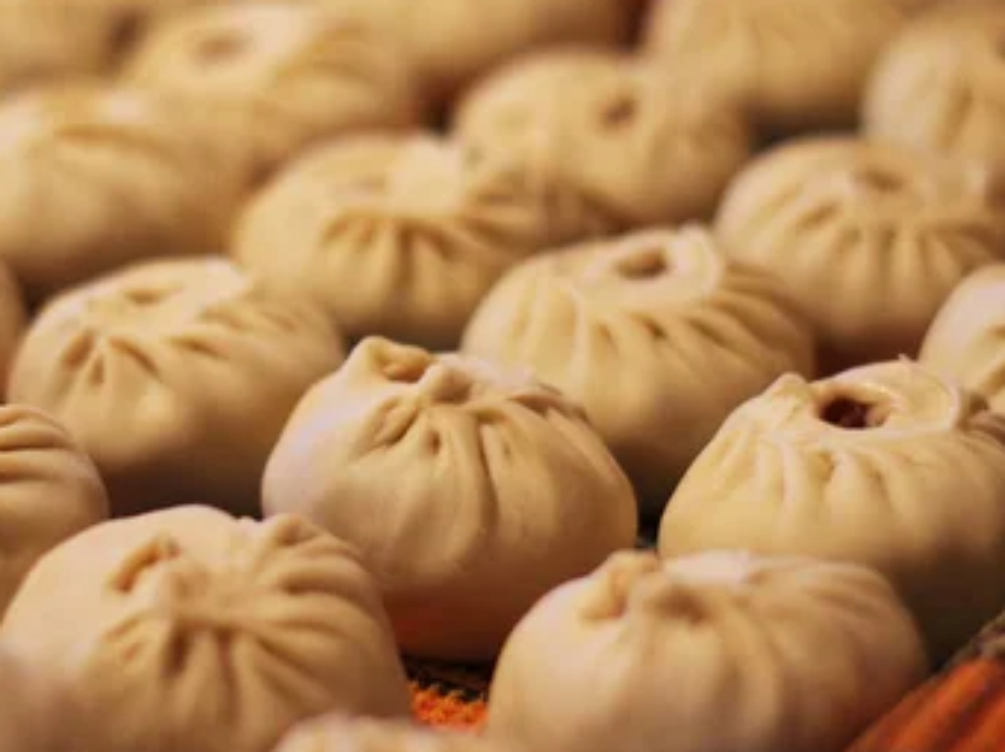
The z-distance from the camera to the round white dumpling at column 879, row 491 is 50.1 cm.
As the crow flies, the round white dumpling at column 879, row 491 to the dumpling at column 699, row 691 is 6.0 cm.
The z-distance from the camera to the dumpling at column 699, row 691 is 45.5 cm.
